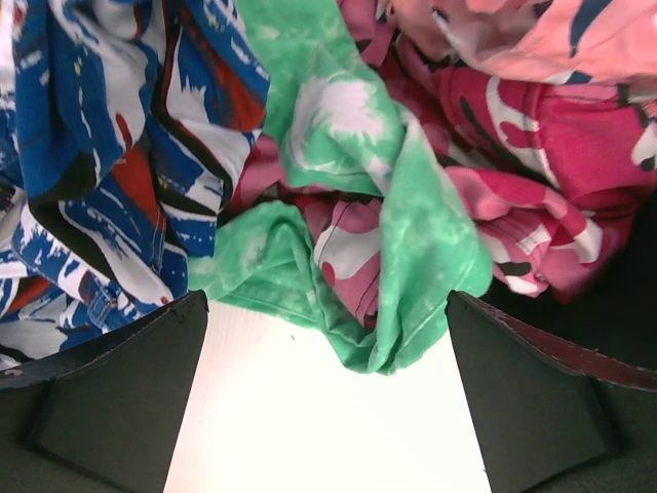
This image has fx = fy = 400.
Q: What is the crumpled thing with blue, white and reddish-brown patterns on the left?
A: A patterned cloth
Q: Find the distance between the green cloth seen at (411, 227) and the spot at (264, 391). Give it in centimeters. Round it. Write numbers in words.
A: twenty-four centimetres
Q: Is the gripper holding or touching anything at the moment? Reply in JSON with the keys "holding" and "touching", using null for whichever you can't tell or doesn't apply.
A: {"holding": null, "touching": null}
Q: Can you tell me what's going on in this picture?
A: Several crumpled, colorful patterned cloths lie on a white surface, with two dark gripper fingers reaching in from the bottom corners.
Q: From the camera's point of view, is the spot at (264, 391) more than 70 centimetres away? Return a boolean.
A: false
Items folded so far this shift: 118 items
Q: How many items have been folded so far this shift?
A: So far this shift, 118 items have been folded.
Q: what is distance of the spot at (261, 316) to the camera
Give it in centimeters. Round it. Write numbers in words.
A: thirty-six centimetres
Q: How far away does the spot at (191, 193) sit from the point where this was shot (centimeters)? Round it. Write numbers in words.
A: twenty-four centimetres
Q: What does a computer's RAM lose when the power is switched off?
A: The data stored in it
